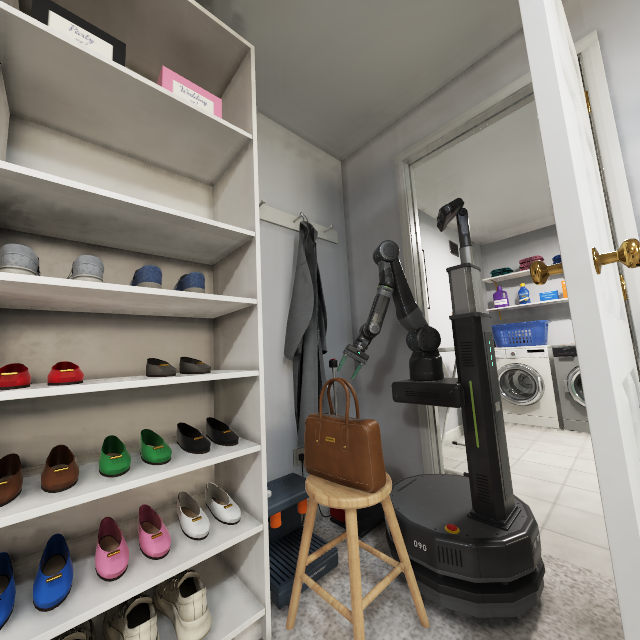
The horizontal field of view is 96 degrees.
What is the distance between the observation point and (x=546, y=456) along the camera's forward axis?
221.2 centimetres

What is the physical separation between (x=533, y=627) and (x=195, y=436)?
4.055 ft

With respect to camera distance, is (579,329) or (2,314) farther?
(2,314)

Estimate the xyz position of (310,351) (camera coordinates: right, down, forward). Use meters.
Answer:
(-0.049, 0.163, 1.476)

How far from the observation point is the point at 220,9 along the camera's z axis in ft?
3.804

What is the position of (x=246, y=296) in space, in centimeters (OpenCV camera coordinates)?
(-27.6, -8.8, 107.0)

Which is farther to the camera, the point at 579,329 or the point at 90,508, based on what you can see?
the point at 90,508

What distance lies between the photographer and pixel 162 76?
93.0 centimetres

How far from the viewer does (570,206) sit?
0.534m

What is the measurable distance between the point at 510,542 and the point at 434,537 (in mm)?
231

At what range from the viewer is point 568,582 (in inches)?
40.89

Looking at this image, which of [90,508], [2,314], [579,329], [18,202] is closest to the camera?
[579,329]

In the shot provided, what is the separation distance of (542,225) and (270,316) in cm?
369.7

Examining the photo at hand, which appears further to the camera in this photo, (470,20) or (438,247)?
(438,247)

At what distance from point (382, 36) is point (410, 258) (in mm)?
1020

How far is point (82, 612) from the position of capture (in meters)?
0.623

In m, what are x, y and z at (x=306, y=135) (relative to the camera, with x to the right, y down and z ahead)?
(-0.087, -1.193, 1.844)

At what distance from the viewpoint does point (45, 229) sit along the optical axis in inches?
35.63

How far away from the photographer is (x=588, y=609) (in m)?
0.930

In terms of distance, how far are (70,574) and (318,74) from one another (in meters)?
2.107

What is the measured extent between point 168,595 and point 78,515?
38.3 cm

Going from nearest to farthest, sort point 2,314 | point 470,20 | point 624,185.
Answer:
point 2,314 → point 624,185 → point 470,20

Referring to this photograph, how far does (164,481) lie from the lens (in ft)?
3.559
